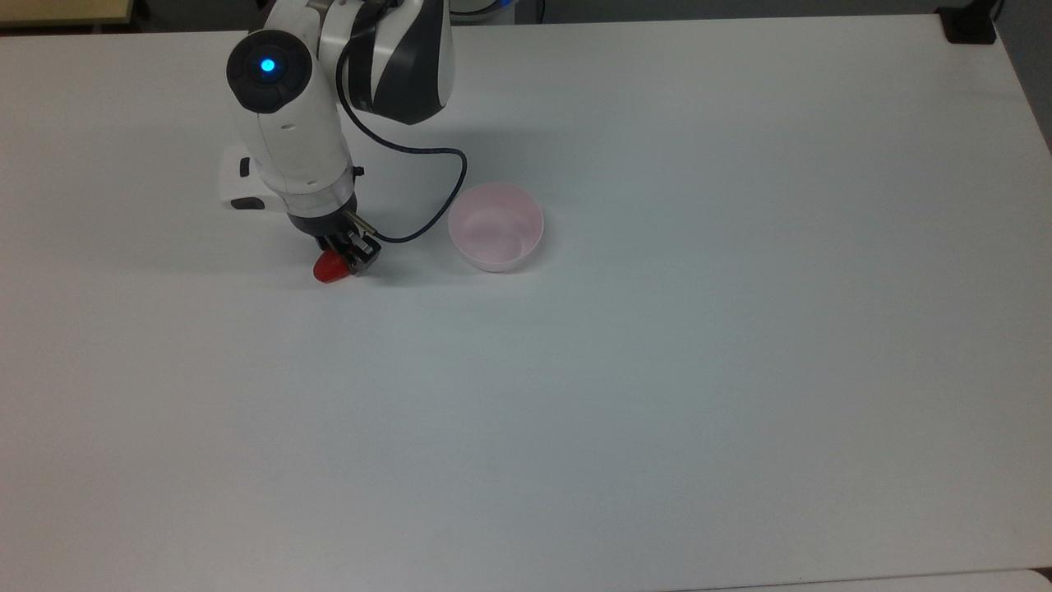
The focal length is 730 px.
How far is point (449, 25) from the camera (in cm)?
67.4
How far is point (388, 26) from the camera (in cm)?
64.7
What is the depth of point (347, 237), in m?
0.811
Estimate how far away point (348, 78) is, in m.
0.655
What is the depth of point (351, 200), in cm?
77.4
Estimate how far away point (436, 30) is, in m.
0.652
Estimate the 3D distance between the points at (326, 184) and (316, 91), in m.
0.113
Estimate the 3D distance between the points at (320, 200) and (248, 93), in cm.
14.4
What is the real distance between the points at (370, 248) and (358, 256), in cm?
1.6
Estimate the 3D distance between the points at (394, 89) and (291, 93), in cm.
10.1
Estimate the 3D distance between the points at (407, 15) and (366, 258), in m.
0.276
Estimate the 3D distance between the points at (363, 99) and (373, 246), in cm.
19.3
